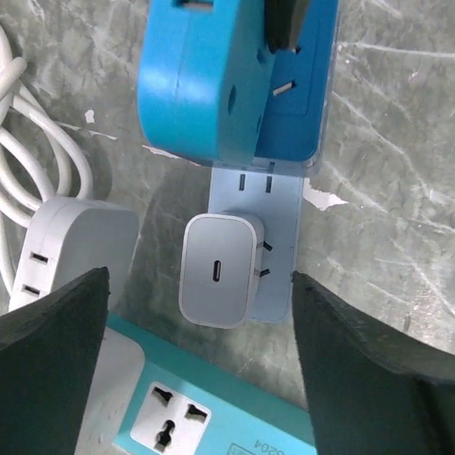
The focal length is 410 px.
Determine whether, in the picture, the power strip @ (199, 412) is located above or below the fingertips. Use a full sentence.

In the picture, the power strip @ (199, 412) is below the fingertips.

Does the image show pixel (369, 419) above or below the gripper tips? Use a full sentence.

In the image, pixel (369, 419) is below the gripper tips.

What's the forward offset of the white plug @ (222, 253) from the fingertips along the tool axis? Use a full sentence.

Moving straight along its axis, the tool tip reaches the level of the white plug @ (222, 253) after 0.9 centimetres.

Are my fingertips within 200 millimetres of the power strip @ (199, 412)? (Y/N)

Y

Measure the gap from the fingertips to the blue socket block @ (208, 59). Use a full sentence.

The gap between the jaw tips and the blue socket block @ (208, 59) is about 9.1 centimetres.

